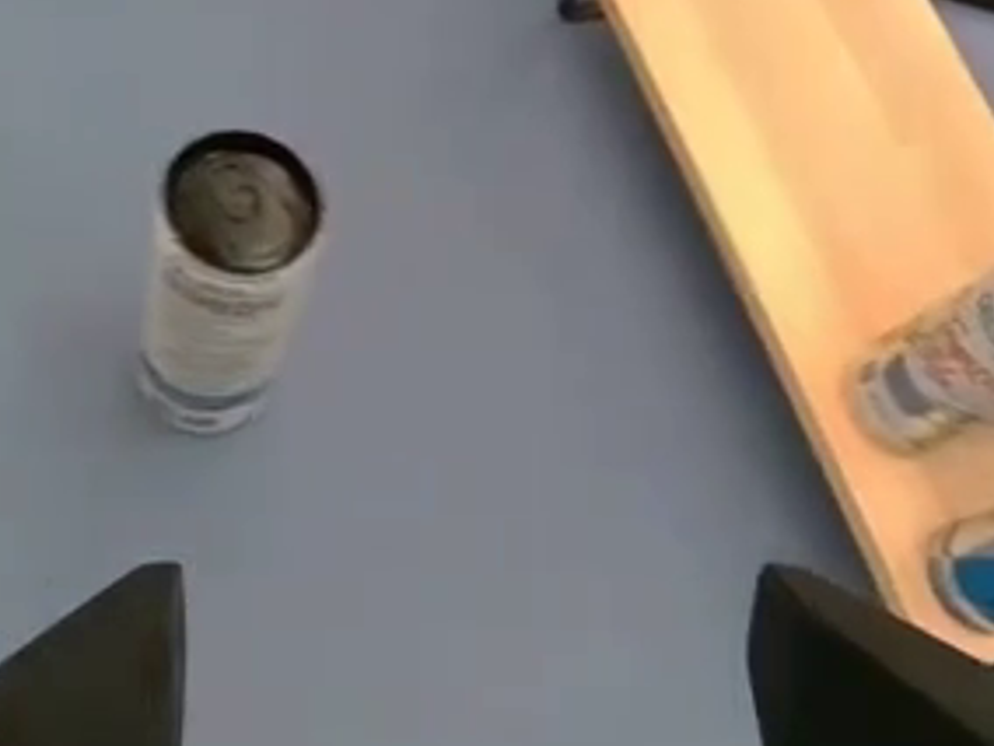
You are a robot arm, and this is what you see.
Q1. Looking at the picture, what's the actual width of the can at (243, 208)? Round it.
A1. 5 centimeters.

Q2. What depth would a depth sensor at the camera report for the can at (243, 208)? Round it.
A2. 37 centimeters.

